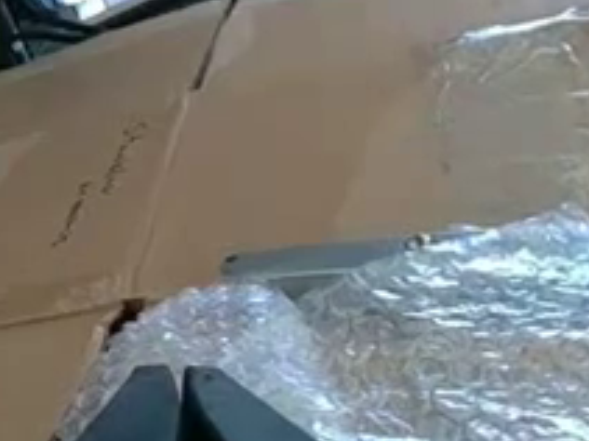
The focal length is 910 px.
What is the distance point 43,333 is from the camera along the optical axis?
363mm

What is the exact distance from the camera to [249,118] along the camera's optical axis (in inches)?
18.11

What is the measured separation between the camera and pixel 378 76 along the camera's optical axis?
45.6cm

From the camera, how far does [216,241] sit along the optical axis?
375mm

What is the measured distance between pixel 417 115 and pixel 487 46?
2.45 inches

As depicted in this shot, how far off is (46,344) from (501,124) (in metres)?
0.20

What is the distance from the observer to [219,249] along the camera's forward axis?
0.37 m

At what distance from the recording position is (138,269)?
0.38m

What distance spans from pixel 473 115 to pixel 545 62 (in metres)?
0.05

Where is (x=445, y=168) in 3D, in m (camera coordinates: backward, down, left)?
(-0.372, -0.020, -0.056)

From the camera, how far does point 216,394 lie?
0.09 metres

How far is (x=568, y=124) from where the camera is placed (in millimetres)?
374

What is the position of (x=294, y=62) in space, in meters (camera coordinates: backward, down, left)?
(-0.498, -0.084, 0.003)

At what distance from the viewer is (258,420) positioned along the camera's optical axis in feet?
0.29

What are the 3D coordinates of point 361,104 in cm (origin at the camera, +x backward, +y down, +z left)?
(-43.6, -5.3, -2.8)
